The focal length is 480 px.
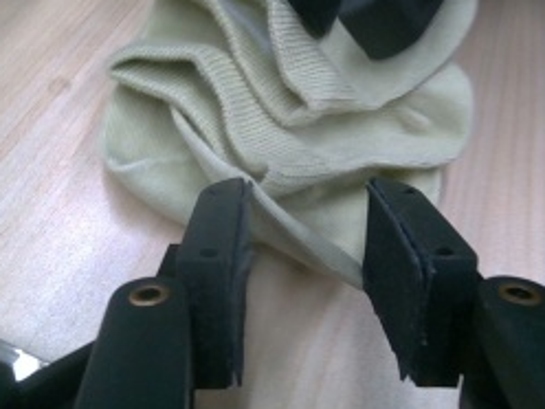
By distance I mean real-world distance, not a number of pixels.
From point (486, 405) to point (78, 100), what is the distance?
119 millimetres

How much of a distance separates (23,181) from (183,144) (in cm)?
4.2

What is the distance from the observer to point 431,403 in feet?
0.384

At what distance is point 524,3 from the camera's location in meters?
0.202

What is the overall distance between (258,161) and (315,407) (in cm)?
5.7

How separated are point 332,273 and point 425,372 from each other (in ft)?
0.111

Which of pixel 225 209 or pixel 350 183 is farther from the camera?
pixel 350 183

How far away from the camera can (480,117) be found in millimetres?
165

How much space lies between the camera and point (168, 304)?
6.3 cm

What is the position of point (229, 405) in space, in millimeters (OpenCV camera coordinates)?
(-10, 44, 106)

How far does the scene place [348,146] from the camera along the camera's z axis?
0.115 meters

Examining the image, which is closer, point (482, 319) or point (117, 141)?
point (482, 319)

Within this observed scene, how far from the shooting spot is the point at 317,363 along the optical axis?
0.376ft

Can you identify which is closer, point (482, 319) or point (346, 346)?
point (482, 319)

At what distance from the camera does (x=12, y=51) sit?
5.19 inches

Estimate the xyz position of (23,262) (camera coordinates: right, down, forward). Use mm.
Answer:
(-57, 13, 109)

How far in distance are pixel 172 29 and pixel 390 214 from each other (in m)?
0.075

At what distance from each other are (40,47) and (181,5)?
0.048 m

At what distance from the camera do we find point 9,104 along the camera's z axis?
12.5 centimetres

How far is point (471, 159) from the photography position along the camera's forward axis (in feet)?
0.510

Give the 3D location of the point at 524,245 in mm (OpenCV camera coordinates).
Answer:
(76, 12, 145)
